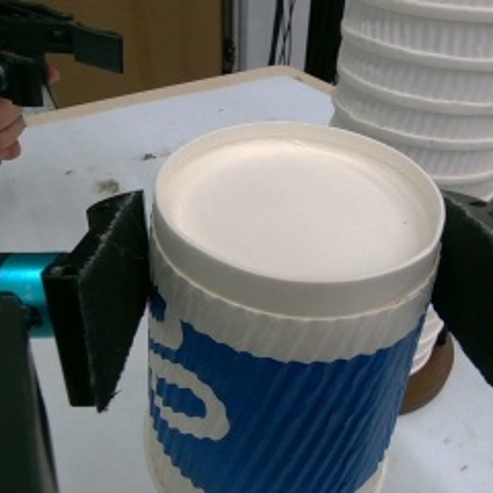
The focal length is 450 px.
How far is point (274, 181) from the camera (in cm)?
9.9
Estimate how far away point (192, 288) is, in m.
0.08
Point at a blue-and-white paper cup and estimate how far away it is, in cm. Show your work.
Position in the image: (296, 220)
Edge pixels: (150, 305), (423, 313)
Apparent span = sqrt((423 - 150)^2 + (313 - 305)^2) = 273 px
True span ≈ 5.6 cm
Distance from the camera = focal length * true span / apparent span = 450 * 5.6 / 273 = 9.2 cm
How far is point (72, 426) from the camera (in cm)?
23.6
